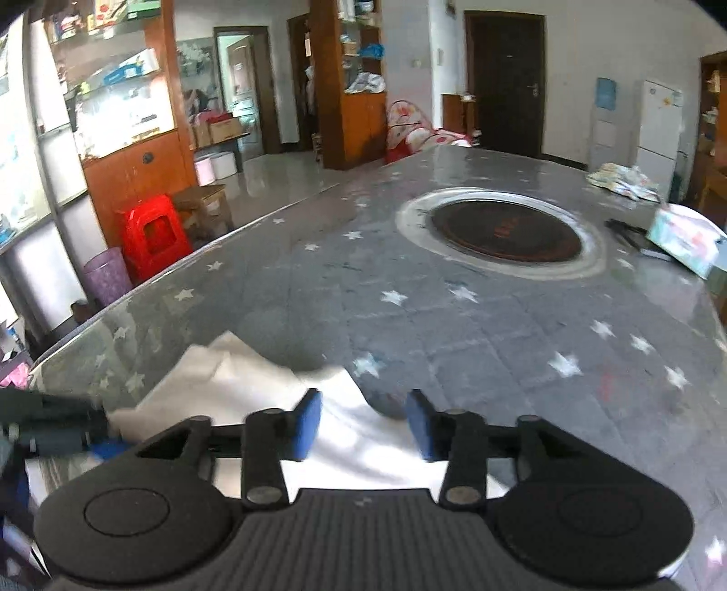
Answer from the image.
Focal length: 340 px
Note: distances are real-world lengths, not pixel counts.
distance the point at (209, 62) to the point at (519, 435):
4.94m
depth gap the point at (209, 62) vs the point at (144, 110):
1.67m
the point at (592, 315) / the point at (314, 112) distance:
3.85m
greater camera distance (the point at (592, 315), the point at (118, 240)):
The point at (118, 240)
the point at (519, 435) behind the point at (528, 509) (depth):
0.03m
the point at (314, 112) depth from viewpoint:
3.29m
spatial distance the point at (528, 509) to the point at (118, 240):
2.09m
